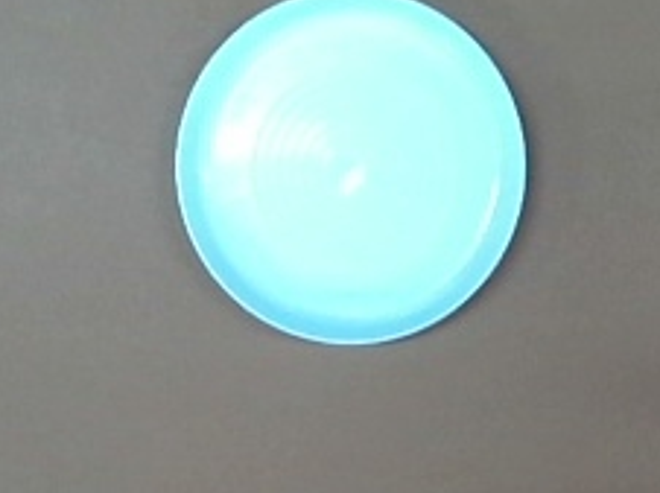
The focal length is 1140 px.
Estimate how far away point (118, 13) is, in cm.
60.9
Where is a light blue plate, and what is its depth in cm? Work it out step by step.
Location: (348, 147)
Endpoints: (176, 166), (524, 166)
Apparent span = 524 - 176 = 348 px
Actual span ≈ 18.4 cm
Depth = focal length × actual span / apparent span = 1140 × 18.4 / 348 = 60.3 cm
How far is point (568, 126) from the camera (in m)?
0.608
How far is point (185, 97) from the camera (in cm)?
61.4
